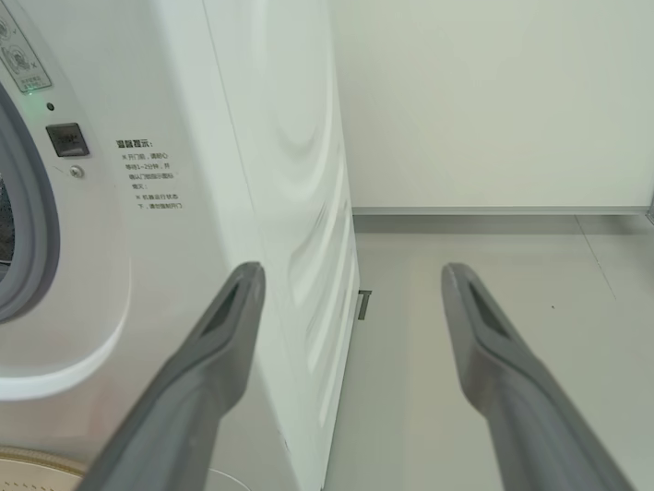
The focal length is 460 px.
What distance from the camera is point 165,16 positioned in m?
0.230

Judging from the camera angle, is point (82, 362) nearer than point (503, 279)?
Yes

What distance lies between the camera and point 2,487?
49.6 centimetres

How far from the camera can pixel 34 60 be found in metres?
0.266

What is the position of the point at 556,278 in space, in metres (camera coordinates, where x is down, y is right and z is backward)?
(0.061, 0.428, -0.847)

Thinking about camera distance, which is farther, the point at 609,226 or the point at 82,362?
the point at 609,226

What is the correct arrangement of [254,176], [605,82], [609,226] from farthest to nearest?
[609,226] → [605,82] → [254,176]

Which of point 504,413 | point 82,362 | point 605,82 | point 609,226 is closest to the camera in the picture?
point 504,413

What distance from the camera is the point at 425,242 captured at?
1.000m

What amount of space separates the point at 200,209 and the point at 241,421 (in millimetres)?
212

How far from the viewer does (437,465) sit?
56.5cm

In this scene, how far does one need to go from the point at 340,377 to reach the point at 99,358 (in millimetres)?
364

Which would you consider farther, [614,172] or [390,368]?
[614,172]

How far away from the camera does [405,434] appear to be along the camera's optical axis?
61.0 centimetres

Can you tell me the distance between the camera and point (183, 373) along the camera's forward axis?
7.7 cm

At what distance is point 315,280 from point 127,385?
0.733 ft

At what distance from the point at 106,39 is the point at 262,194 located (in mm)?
150

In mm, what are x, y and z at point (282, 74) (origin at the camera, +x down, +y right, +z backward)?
(-151, -41, -411)

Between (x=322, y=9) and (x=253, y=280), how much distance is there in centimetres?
56.6

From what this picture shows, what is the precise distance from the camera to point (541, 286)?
830 millimetres

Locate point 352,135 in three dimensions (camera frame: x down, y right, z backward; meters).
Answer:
(-0.216, 0.046, -0.906)

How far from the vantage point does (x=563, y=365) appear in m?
0.676

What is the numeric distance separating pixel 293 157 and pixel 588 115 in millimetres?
629
